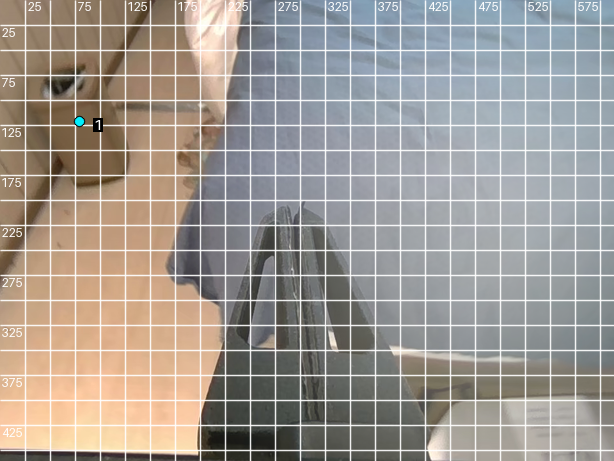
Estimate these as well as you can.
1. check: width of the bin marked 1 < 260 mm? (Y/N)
Y
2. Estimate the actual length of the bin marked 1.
Approx. 359 mm
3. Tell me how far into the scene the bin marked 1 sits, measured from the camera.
Approx. 1184 mm
